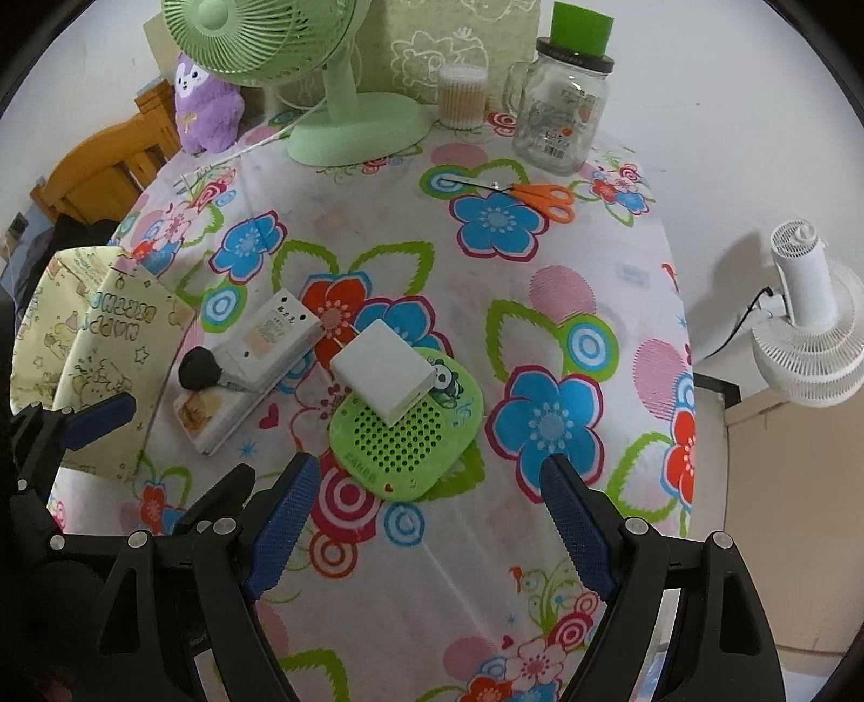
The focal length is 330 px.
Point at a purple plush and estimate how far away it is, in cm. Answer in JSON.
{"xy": [205, 125], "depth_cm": 28.7}
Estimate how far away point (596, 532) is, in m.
0.07
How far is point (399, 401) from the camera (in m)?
0.17
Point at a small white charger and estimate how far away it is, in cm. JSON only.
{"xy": [379, 366], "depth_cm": 17.7}
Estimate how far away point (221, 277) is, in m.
0.24
